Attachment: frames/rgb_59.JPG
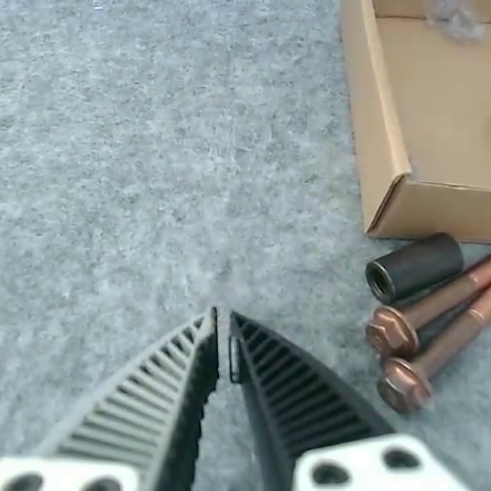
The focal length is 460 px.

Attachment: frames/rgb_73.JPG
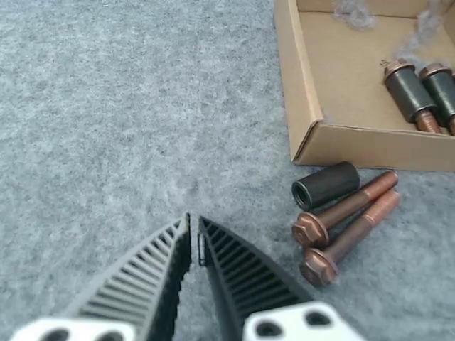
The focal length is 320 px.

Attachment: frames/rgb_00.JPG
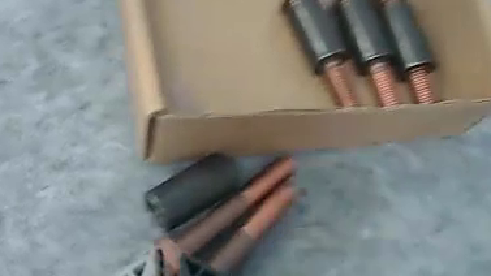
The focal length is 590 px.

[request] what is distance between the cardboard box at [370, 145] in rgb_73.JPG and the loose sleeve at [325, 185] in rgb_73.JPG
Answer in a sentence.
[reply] A straight line from the cardboard box at [370, 145] in rgb_73.JPG to the loose sleeve at [325, 185] in rgb_73.JPG would be 3.5 centimeters long.
